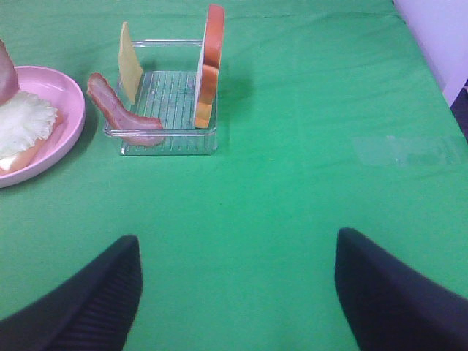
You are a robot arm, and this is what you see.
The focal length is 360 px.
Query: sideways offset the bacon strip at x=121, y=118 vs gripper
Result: left 131 millimetres
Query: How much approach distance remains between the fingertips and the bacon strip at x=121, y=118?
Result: 339 millimetres
